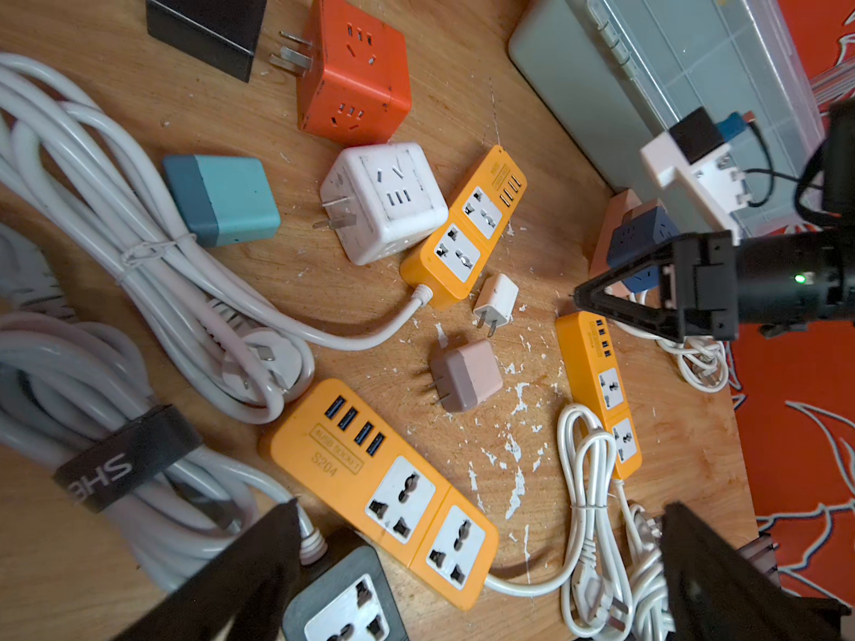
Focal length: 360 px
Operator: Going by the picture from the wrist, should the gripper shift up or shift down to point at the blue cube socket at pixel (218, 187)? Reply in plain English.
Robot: Move up in the image.
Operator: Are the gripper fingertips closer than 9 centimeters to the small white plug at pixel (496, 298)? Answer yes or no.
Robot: No
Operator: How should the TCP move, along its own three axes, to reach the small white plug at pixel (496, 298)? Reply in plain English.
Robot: Measured from the fingertips in the gripper's own frame, the small white plug at pixel (496, 298) lies 1.8 centimeters to the right, 3.8 centimeters down and 21.5 centimeters forward.
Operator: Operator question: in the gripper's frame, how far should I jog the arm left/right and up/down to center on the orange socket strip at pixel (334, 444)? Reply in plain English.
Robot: To line the gripper up with the orange socket strip at pixel (334, 444) in its own frame, it should move 7.6 centimeters to the left and 6.0 centimeters down.
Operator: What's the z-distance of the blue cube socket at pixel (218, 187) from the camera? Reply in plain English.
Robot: Estimated at 19.2 centimeters.
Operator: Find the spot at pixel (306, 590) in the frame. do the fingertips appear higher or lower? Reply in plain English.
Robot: In the frame, the fingertips appear higher than the spot at pixel (306, 590).
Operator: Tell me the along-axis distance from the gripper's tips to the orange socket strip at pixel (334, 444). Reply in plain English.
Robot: The orange socket strip at pixel (334, 444) is 8.3 centimeters ahead.
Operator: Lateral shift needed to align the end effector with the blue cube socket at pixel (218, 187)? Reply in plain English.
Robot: 13.6 centimeters to the left, roughly.
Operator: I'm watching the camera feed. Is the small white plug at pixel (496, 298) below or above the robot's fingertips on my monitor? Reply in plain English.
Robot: The small white plug at pixel (496, 298) appears above the robot's fingertips in the photo.
